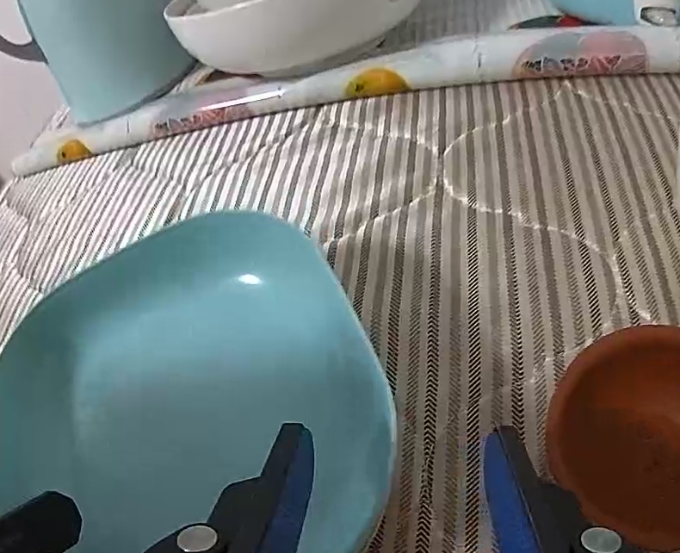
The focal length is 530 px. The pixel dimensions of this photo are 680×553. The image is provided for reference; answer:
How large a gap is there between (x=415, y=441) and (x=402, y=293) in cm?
6.5

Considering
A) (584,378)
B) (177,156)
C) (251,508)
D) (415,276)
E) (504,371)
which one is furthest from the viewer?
(177,156)

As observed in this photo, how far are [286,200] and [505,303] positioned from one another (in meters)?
0.13

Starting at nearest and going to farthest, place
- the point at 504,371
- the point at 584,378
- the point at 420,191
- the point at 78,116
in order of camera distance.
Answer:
the point at 584,378 → the point at 504,371 → the point at 420,191 → the point at 78,116

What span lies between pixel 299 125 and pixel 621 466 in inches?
10.28

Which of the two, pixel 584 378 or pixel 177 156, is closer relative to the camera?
pixel 584 378

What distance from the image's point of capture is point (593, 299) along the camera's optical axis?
0.19 meters

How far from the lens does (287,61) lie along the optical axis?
0.31m

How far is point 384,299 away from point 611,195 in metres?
0.12

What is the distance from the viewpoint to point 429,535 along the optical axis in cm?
15.6

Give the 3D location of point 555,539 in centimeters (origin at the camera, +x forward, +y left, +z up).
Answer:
(7.1, -3.3, -4.2)

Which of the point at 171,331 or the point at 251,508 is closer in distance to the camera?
the point at 251,508

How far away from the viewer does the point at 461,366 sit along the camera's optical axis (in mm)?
190

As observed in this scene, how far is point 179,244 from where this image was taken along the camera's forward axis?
19.7cm

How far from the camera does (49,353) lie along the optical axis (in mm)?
190

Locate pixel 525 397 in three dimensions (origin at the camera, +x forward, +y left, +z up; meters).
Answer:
(0.176, -0.065, -0.043)

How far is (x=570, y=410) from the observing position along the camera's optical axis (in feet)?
0.47

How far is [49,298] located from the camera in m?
0.19

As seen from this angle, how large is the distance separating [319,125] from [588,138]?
155 mm

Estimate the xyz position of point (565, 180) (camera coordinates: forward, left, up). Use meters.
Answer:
(0.233, -0.106, 0.047)

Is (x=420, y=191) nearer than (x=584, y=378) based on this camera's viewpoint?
No

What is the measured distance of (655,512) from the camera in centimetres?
12.6

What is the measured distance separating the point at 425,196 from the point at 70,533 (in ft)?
0.68
